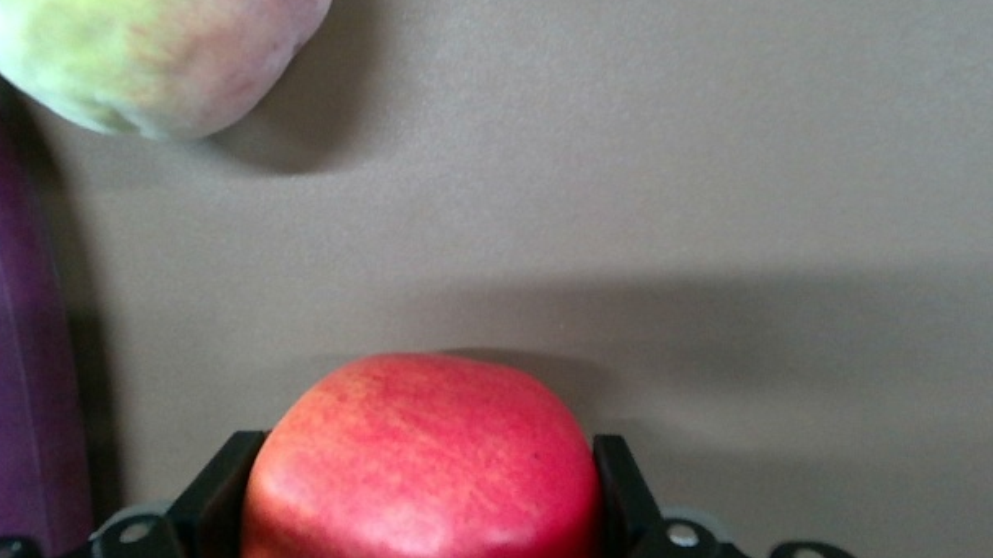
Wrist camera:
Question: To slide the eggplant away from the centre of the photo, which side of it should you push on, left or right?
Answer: right

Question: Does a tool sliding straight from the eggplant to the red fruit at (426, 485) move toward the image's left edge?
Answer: no

